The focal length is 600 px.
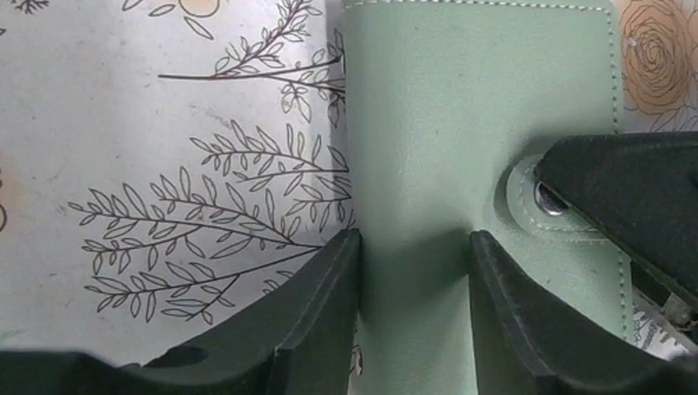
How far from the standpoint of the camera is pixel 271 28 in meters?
0.14

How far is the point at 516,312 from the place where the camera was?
0.296 feet

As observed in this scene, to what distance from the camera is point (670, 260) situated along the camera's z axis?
12.9cm

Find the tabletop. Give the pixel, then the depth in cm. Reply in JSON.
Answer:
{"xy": [41, 105], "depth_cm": 12.8}

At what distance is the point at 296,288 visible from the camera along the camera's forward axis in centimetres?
10.5

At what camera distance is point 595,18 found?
15.2 centimetres

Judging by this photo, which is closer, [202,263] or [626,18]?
[202,263]

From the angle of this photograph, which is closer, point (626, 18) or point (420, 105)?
point (420, 105)

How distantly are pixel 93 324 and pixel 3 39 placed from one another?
6.0 centimetres

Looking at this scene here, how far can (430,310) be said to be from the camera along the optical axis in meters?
0.15

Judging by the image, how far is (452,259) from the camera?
147mm

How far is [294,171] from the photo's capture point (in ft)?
0.48

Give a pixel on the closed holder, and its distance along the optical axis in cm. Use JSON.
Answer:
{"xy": [479, 105], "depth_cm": 14.4}

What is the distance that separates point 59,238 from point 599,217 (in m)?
0.12

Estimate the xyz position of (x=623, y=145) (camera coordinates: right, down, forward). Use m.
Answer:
(0.065, -0.012, 0.133)

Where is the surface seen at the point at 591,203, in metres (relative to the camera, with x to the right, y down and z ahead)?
(0.057, 0.002, 0.135)

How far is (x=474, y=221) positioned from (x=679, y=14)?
0.399ft

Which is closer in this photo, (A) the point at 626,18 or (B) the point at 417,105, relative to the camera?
(B) the point at 417,105

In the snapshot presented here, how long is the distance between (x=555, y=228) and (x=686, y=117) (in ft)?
0.30
